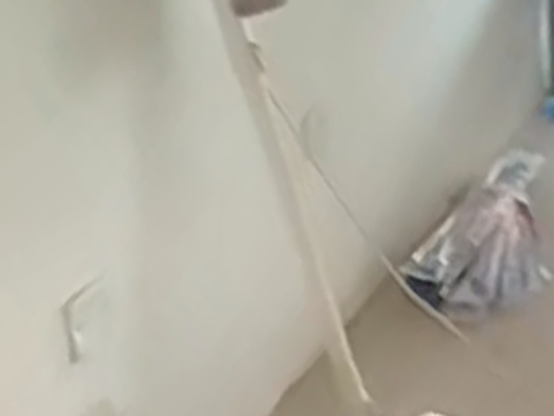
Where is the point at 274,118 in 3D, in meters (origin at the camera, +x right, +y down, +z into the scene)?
(-0.003, -0.119, 1.592)

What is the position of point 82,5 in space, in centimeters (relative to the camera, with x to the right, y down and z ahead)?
(-28.0, -29.2, 170.8)

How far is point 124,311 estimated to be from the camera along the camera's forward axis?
69.58 inches

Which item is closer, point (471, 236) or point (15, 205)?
point (15, 205)

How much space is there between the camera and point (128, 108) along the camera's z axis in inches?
63.45

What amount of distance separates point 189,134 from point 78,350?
31.9 cm

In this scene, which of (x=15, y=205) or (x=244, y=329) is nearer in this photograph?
(x=15, y=205)

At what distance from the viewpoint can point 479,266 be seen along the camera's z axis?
6.992 feet

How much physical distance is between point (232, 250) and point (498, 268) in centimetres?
62.3

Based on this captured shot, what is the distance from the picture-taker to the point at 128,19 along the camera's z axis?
1673 mm

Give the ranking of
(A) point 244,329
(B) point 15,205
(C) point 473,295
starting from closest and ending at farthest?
(B) point 15,205 < (A) point 244,329 < (C) point 473,295

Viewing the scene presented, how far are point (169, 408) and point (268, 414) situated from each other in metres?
0.150

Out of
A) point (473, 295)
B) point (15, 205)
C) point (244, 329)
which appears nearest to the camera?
point (15, 205)

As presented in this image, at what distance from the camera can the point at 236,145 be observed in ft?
5.310

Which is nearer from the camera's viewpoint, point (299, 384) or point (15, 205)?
point (15, 205)

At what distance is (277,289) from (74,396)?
0.357 meters

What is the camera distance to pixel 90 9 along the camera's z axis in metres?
1.702

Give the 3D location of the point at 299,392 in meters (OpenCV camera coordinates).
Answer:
(0.033, 0.273, 1.783)

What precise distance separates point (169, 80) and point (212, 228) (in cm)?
21.9

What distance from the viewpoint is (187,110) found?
1.603 m

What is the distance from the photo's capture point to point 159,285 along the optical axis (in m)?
1.741

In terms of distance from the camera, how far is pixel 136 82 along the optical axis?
1622mm

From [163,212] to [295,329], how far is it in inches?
10.53
